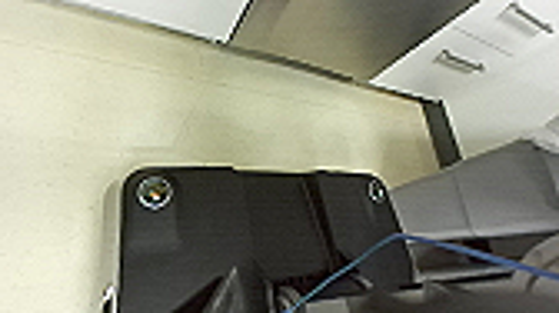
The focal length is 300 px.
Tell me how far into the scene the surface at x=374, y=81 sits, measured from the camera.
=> 131.2 cm
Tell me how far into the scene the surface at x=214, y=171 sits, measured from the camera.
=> 59.6 cm
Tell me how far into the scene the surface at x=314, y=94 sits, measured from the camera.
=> 124.2 cm
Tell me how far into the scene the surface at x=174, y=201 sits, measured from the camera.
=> 53.4 cm
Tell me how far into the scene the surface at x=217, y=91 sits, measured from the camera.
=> 101.3 cm
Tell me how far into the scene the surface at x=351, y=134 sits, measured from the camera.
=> 126.7 cm
